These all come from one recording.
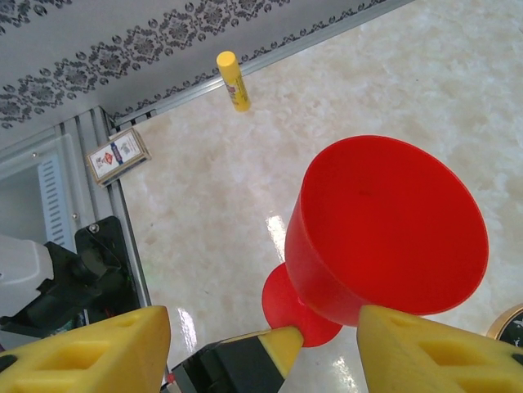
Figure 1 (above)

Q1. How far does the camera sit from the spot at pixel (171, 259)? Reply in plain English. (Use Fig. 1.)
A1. 45.0 centimeters or so.

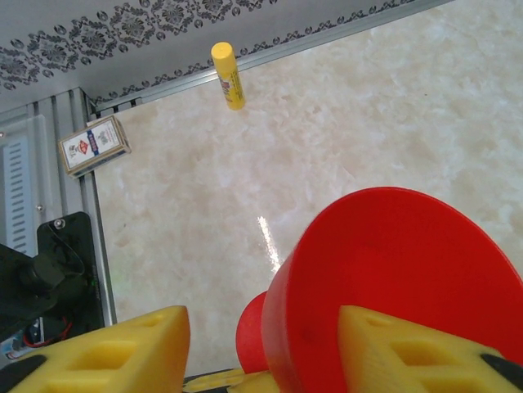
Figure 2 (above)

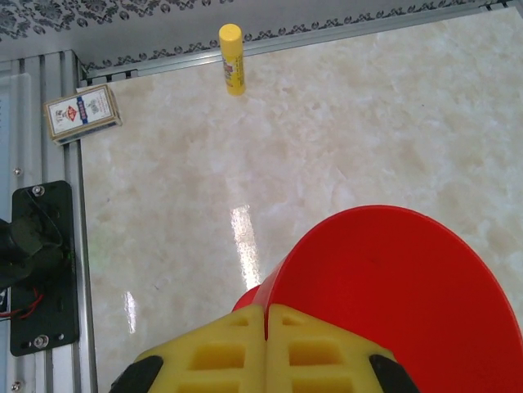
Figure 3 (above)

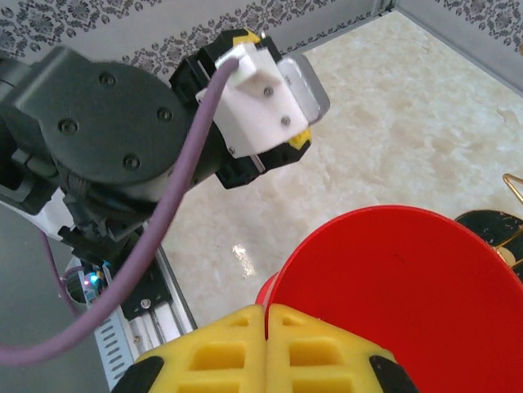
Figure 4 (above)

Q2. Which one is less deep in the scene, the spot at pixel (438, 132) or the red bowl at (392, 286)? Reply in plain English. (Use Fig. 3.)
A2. The red bowl at (392, 286), it seems.

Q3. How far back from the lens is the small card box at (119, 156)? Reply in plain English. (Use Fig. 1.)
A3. 50.0 centimeters from the camera.

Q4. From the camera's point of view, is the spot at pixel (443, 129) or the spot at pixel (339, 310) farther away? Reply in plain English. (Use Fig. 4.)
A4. The spot at pixel (443, 129) is farther.

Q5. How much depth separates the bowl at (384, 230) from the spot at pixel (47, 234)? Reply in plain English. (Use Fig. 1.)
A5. About 32.1 centimeters further away.

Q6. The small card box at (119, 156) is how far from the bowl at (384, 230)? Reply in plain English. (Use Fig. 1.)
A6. roughly 44.4 centimeters

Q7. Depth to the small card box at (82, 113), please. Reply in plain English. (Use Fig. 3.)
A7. Its depth is about 43.0 centimeters.

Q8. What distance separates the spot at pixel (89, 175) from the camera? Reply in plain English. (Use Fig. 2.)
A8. Its depth is about 46.0 centimeters.

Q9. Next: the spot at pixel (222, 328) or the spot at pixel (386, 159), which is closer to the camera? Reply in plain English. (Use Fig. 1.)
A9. The spot at pixel (386, 159) is nearer the lens.

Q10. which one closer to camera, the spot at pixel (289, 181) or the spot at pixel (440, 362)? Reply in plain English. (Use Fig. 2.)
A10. The spot at pixel (440, 362) sits closer.

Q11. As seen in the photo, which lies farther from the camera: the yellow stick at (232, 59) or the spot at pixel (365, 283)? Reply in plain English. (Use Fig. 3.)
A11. The yellow stick at (232, 59) lies farther out.

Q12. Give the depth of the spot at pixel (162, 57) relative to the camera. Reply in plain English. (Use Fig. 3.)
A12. Depth: 54.1 centimeters.

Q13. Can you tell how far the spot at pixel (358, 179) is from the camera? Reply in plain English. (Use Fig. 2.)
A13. Somewhere near 41.8 centimeters.

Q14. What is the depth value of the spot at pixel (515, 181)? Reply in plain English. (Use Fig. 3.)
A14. I'd estimate 42.4 centimeters.

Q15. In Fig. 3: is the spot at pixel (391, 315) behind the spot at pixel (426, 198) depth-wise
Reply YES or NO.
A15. NO

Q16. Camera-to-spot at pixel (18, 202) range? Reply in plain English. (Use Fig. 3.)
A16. 40.0 centimeters, roughly.

